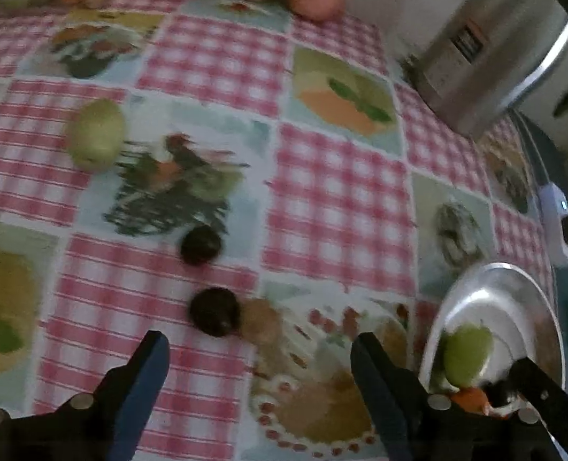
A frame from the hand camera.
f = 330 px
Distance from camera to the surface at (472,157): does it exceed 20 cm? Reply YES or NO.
YES.

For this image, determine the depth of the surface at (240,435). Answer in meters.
0.164 m.

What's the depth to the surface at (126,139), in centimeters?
21.0 cm.

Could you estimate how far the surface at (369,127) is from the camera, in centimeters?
28.7 cm.

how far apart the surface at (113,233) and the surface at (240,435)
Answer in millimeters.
146 mm.

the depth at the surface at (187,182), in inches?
8.4 in.

